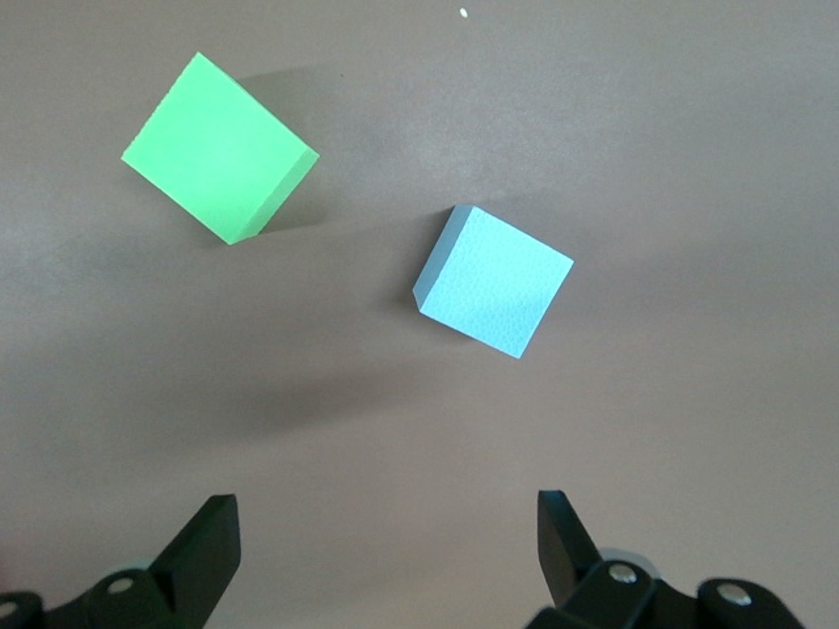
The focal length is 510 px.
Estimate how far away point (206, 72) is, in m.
0.220
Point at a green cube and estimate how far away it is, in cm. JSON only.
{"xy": [218, 147], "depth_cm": 22.9}
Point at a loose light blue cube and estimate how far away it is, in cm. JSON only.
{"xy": [496, 282], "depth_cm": 25.9}
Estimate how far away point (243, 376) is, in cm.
31.8
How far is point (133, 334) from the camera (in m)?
0.306
